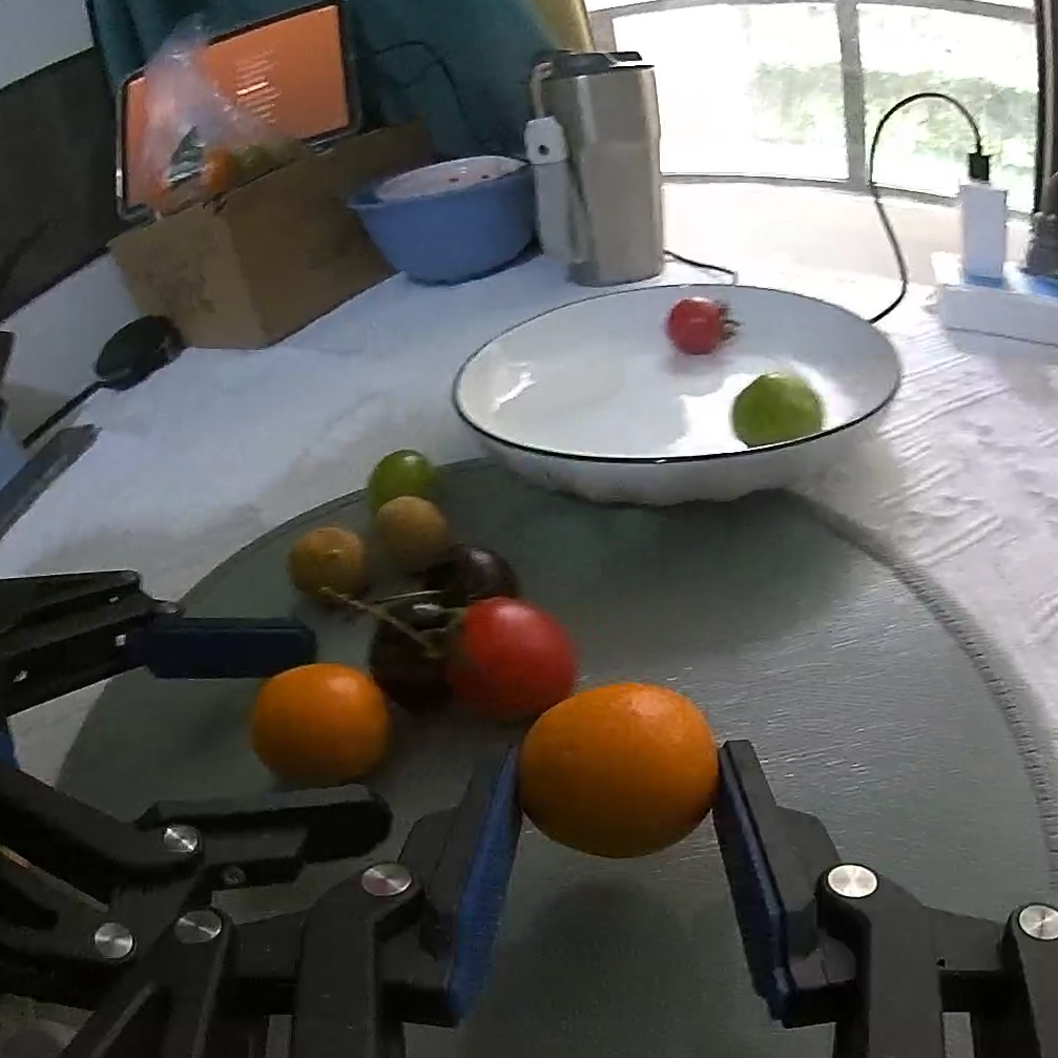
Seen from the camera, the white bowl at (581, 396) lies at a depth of 27.5 cm.
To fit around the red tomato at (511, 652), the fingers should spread 2.9 cm.
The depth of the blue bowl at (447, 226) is 39.5 cm.
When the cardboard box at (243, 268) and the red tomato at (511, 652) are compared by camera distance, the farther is the cardboard box.
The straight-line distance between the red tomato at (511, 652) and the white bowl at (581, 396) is 16.3 cm.
